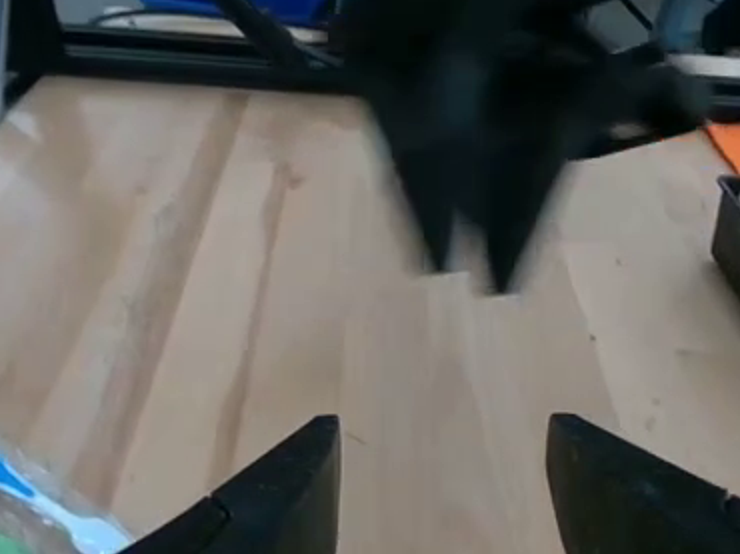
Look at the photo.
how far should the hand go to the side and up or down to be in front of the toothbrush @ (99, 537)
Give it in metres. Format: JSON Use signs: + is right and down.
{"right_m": -0.122, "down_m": 0.112}

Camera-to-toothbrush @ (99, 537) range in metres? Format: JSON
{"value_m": 0.256}

